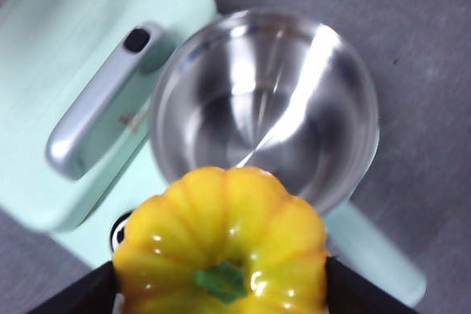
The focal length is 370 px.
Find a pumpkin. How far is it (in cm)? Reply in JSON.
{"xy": [221, 271], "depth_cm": 10.6}
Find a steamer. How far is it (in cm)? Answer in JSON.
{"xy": [266, 103], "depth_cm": 32.7}
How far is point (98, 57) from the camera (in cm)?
32.4
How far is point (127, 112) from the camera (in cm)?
31.3
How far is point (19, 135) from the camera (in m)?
0.315
